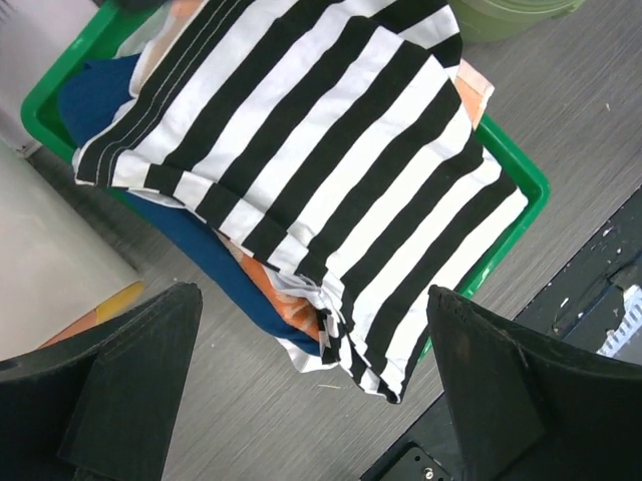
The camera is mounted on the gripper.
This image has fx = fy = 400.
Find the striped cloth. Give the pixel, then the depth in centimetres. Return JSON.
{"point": [331, 170], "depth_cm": 26.8}
